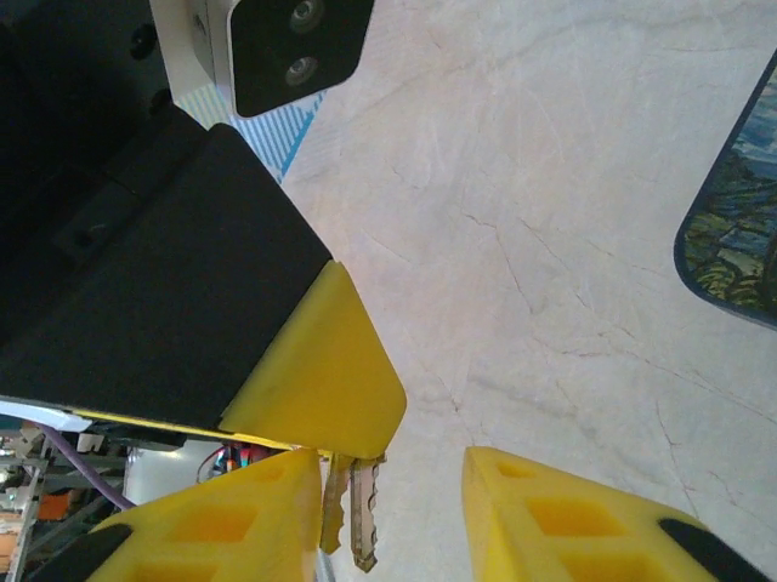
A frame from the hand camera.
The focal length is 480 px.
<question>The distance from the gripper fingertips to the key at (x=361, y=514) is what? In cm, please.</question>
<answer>approx 1.1 centimeters</answer>
